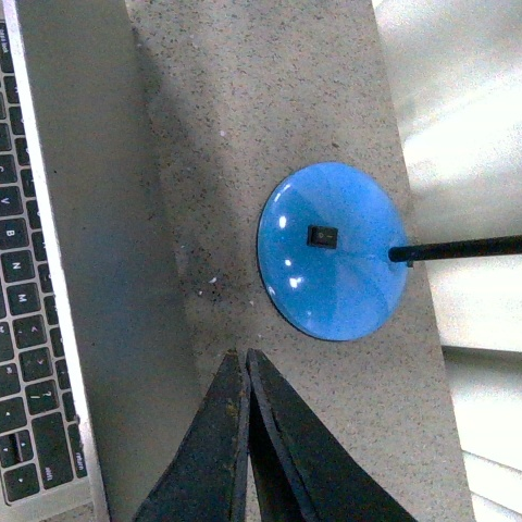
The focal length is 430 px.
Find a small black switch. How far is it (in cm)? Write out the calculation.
Location: (322, 235)
Edges: (308, 237), (337, 237)
Span in pixels = 337 - 308 = 29 px
Real span: about 2.1 cm
Depth = focal length * real span / span in pixels = 430 * 2.1 / 29 = 31.1 cm
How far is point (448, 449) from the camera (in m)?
0.373
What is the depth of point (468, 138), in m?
0.330
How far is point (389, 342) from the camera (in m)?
0.360
